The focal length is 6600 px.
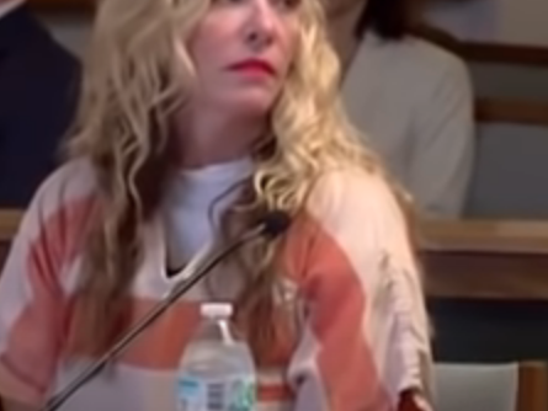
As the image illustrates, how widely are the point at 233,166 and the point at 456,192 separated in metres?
4.56

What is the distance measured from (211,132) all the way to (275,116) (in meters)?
0.09

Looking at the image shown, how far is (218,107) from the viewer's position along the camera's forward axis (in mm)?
7363

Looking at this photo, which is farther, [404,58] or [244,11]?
[404,58]

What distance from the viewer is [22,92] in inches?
408

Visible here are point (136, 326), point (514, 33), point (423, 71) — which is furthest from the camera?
point (514, 33)

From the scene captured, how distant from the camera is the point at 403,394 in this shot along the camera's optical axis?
23.5 feet

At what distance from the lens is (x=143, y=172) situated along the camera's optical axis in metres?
7.39

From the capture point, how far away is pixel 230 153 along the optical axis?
7429 mm

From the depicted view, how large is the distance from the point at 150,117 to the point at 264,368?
42cm

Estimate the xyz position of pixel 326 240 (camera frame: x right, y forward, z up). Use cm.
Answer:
(6, 721, -4)

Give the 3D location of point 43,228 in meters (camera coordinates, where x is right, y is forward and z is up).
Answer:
(-0.26, 7.52, -0.03)

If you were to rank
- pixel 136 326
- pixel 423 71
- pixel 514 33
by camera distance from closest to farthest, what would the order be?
pixel 136 326
pixel 423 71
pixel 514 33

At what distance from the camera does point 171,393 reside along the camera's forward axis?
7133 millimetres

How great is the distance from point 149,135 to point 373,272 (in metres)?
0.36

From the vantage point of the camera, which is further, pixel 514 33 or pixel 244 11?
pixel 514 33

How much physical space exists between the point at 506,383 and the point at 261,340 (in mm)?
351

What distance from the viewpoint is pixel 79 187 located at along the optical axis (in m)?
7.52

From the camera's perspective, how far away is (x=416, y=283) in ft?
24.0

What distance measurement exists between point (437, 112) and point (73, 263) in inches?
184

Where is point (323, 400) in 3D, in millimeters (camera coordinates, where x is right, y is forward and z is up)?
(52, 7022, -208)

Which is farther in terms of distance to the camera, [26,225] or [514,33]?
[514,33]

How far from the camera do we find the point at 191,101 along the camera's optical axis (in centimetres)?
739
